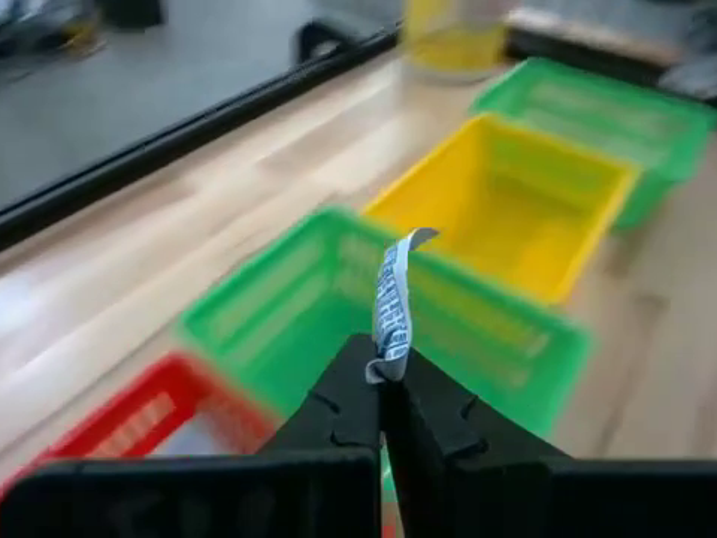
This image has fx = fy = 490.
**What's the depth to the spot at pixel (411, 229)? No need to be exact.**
~32 centimetres

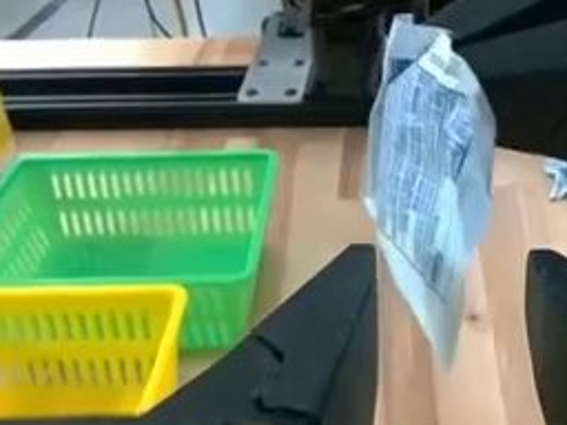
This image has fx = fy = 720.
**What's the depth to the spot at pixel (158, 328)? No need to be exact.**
~34 centimetres

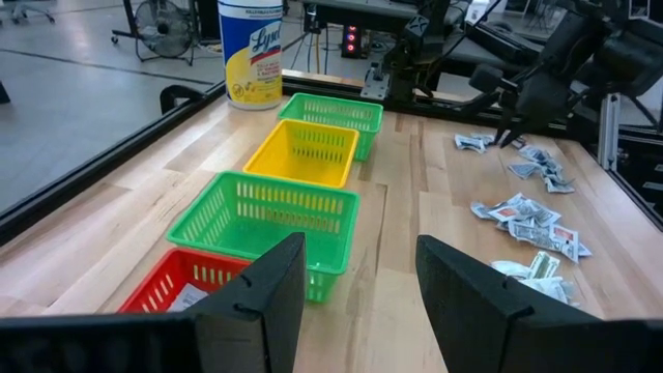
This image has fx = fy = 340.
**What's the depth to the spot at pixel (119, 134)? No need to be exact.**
~230 centimetres

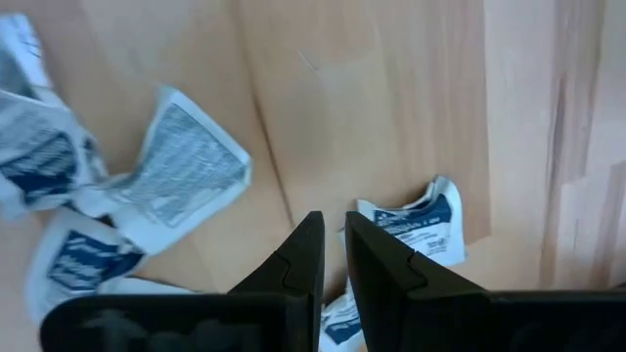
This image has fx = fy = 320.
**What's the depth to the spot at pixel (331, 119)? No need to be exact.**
~12 centimetres

